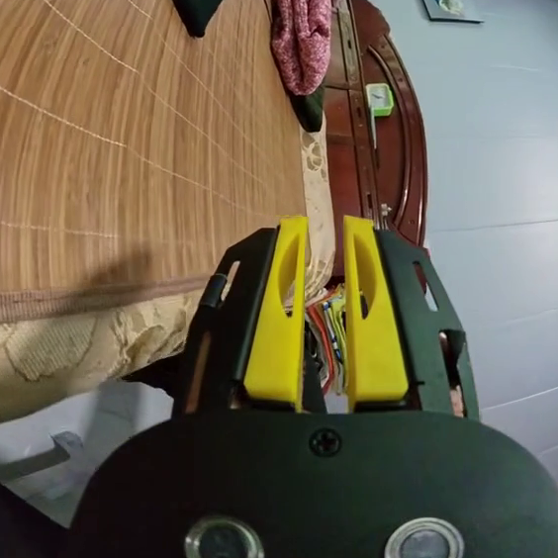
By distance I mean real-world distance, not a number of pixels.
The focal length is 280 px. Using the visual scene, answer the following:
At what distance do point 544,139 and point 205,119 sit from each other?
7.941 ft

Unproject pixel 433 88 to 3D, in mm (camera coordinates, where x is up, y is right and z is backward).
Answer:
(1365, 1110, -1502)

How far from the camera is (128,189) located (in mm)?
227

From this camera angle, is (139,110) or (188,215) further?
(188,215)

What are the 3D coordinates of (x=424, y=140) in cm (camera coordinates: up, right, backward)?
(87.1, 93.3, -147.9)

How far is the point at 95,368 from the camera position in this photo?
0.201 metres

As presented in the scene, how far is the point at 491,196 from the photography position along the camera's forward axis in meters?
1.473

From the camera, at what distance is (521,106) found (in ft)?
4.292

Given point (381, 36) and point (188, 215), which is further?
point (381, 36)

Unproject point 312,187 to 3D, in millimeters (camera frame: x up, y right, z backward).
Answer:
(439, 155, -1289)

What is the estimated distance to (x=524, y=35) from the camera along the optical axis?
1.163 m

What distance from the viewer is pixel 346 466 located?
4.9 cm

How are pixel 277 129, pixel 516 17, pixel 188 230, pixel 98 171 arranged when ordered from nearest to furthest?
pixel 98 171, pixel 188 230, pixel 277 129, pixel 516 17

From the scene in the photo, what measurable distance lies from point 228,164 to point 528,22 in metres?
3.246

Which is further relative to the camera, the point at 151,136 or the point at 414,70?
the point at 414,70

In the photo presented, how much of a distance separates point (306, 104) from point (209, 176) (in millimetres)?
925

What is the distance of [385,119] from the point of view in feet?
4.992

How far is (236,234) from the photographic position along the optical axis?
477 millimetres

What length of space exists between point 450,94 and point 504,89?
0.505 meters

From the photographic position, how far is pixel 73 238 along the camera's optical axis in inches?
6.84

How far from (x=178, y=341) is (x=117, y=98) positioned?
27.4 cm

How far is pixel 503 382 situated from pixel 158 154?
2324 mm

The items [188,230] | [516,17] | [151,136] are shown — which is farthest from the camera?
[516,17]
